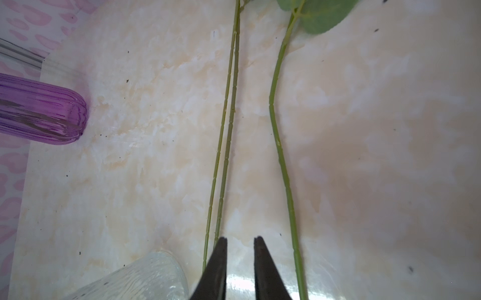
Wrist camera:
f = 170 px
(1) If the wrist camera were remounted upside down, on which side of the gripper would the purple-blue vase at pixel (42, 109) show up in its photos, left or right?
A) left B) right
Solution: B
(2) If the photo is rotated 180 degrees, on which side of the purple-blue vase at pixel (42, 109) does the thin stem at pixel (236, 59) appear, left or right?
A) left B) right
Solution: A
(3) Which of the purple-blue vase at pixel (42, 109) or the thin stem at pixel (236, 59) could a straight wire from the camera reach only using the longer length?
A) the purple-blue vase B) the thin stem
Solution: A
